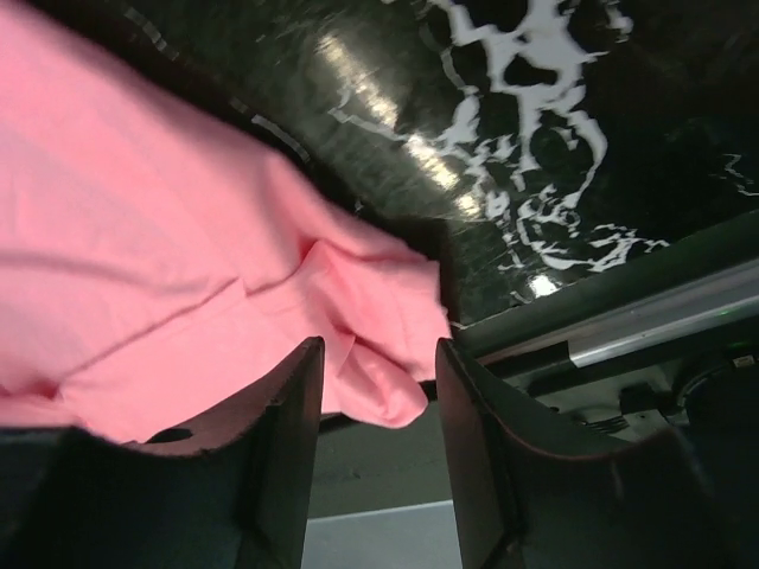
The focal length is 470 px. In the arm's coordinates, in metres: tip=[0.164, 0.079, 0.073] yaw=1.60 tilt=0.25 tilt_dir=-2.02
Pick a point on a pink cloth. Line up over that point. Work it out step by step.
Pink cloth: at (172, 257)
Going straight down, the gripper lands at: (415, 227)
Error right in the image ≈ -0.126 m
Error up in the image ≈ -0.036 m
Image right, in the arm's axes = (cos(yaw), sin(yaw)) = (cos(1.60), sin(1.60)) = (-0.029, 1.000)
Image up, in the arm's axes = (-sin(yaw), cos(yaw)) = (-1.000, -0.029)
Move = error right × image right + error up × image up = -0.126 × (-0.029, 1.000) + (-0.036) × (-1.000, -0.029) = (0.040, -0.125) m
Target = tip + move = (0.164, 0.079) + (0.040, -0.125) = (0.204, -0.046) m
Distance to move = √(0.040² + (-0.125)²) = 0.131 m
Lined up before the move (within 0.02 m)? 0.131 ≥ 0.02, so no
